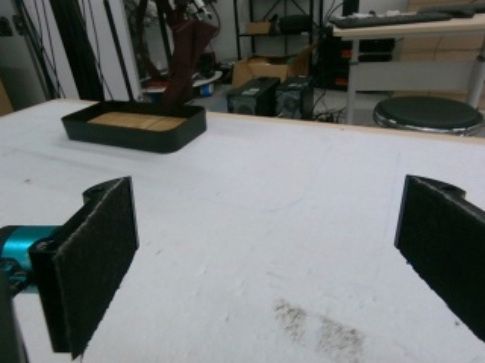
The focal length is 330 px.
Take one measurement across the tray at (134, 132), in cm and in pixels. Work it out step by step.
True span: about 19.9 cm
Edges: (62, 121), (203, 131)
Span in pixels = sqrt((203 - 62)^2 + (131 - 121)^2) = 141 px
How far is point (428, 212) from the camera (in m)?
0.088
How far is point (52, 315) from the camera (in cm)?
6.3
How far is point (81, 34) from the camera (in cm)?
129.8
